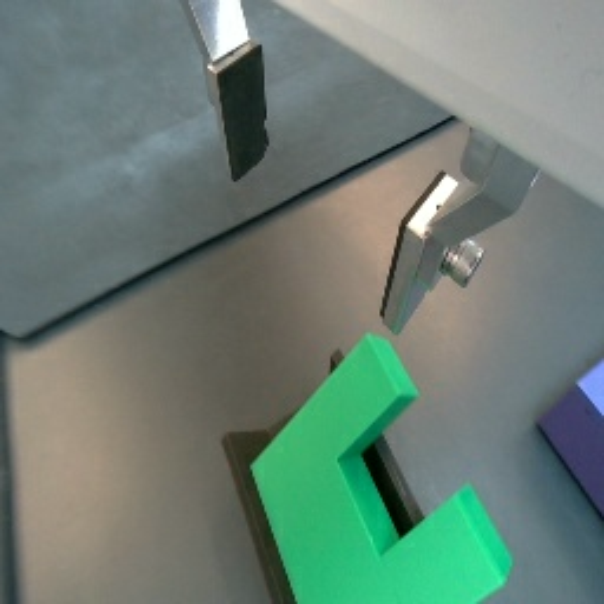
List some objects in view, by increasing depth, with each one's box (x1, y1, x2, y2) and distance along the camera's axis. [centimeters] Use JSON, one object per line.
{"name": "green U-shaped block", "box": [252, 335, 512, 604], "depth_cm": 19.2}
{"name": "purple block", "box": [540, 361, 604, 517], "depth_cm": 23.5}
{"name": "dark gray mat", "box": [7, 127, 604, 604], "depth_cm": 28.0}
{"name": "dark gray mat", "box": [0, 0, 446, 335], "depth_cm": 30.9}

